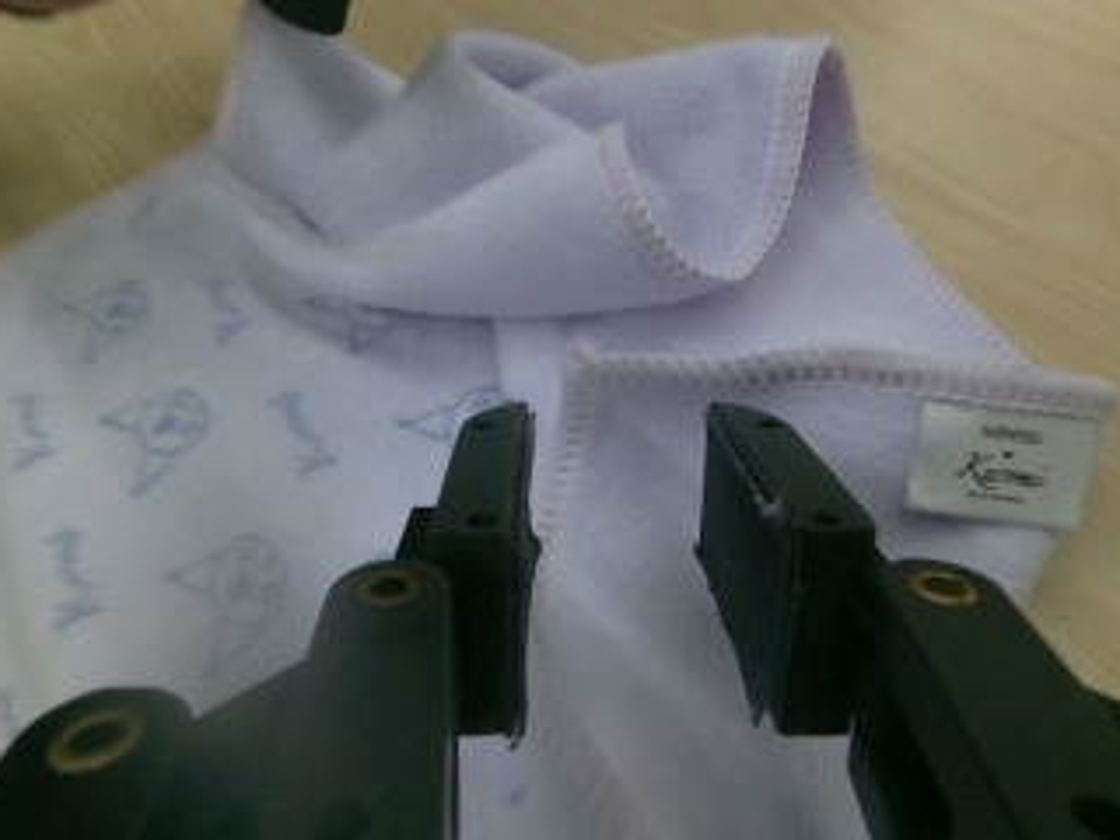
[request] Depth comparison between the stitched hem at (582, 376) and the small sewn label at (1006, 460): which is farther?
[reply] the stitched hem
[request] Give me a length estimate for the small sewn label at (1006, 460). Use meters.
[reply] 0.027 m
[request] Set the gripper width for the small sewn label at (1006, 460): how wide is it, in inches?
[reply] 0.7 in
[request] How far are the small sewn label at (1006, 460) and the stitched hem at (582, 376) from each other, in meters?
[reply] 0.076 m
